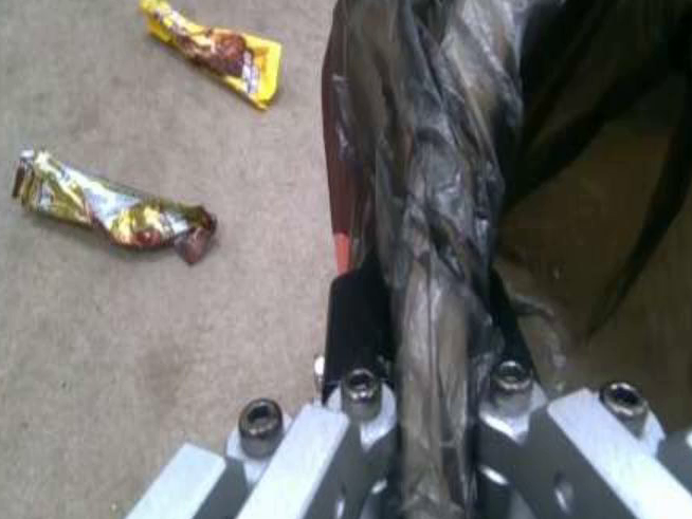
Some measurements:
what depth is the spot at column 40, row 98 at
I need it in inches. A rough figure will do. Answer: Around 25 inches
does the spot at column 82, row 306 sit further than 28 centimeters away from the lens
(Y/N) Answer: Y
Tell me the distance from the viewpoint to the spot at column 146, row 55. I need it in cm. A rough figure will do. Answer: Around 72 centimeters
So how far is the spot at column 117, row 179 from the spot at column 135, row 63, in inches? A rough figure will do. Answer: Around 7 inches
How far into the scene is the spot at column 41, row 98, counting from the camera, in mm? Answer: Around 626 millimeters
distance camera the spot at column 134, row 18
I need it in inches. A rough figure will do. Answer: Around 30 inches
